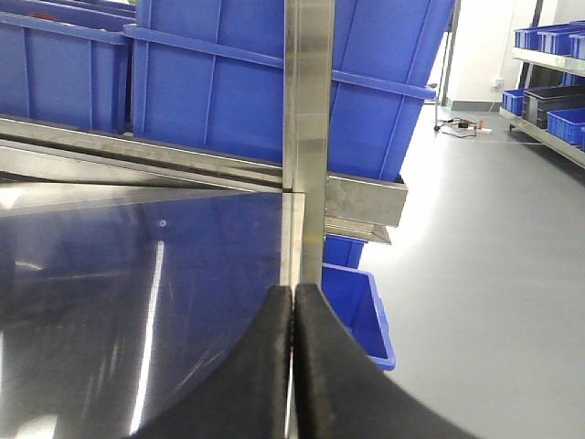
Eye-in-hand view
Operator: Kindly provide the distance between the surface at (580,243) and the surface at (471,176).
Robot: 1.011 meters.
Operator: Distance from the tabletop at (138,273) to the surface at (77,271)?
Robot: 0.059 meters.
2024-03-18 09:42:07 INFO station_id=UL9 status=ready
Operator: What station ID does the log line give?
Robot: UL9
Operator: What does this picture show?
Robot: It shows a view past a dark gripper of a shiny work surface with a metal post, blue plastic bins behind it and a grey floor to the right.
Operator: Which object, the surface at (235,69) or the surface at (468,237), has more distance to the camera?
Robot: The surface at (468,237).
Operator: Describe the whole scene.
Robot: A dark gripper points into the view from the bottom, in front of a shiny, reflective surface and an upright metal post. Large blue bins sit in a row on a metal ledge behind it, and another blue bin is lower down, near the floor. On the right, a pale grey floor leads back to shelves holding more blue bins and a dark one.
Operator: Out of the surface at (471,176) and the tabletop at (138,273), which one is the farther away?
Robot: The surface at (471,176).
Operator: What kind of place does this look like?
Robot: A workshop or warehouse-like room
